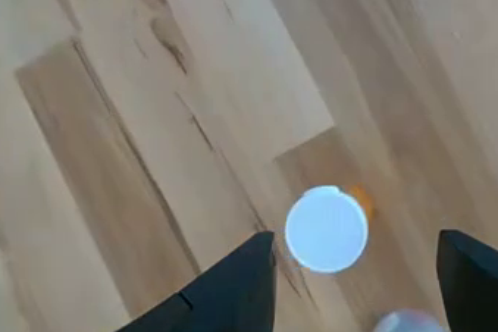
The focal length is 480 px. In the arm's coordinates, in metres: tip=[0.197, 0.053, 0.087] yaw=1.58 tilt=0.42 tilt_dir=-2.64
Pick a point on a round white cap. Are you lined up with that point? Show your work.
Round white cap: at (328, 224)
Spot straight below the gripper: (391, 212)
Gap right in the picture ~ -0.016 m
Gap up in the picture ~ 0.001 m
Picture right, in the arm's axes = (cos(yaw), sin(yaw)) = (cos(1.58), sin(1.58)) = (-0.009, 1.000)
Picture up, in the arm's axes = (-sin(yaw), cos(yaw)) = (-1.000, -0.009)
Move = gap right * picture right + gap up * picture up = -0.016 * (-0.009, 1.000) + 0.001 * (-1.000, -0.009) = (-0.001, -0.016) m
Goal = tip + move = (0.197, 0.053) + (-0.001, -0.016) = (0.196, 0.037) m
Distance to move = sqrt((-0.001)**2 + (-0.016)**2) = 0.016 m
Lined up (within 0.02 m)? 0.016 < 0.02, so yes
